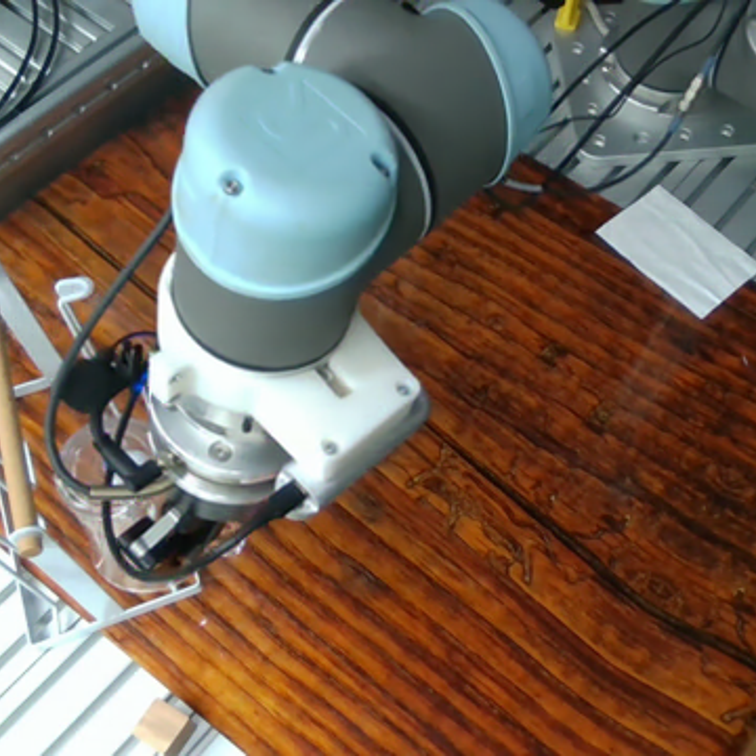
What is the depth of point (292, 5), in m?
0.410
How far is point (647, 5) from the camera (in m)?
0.924
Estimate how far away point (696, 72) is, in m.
0.944
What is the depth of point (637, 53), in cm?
97.1
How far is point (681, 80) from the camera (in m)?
0.976
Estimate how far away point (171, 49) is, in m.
0.442
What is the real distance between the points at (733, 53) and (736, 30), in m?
0.020
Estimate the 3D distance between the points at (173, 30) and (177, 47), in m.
0.007
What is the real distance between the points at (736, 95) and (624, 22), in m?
0.136
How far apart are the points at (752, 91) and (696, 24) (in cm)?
8.2
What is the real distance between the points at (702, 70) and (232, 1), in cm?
62.7
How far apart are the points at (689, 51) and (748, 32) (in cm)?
7.0
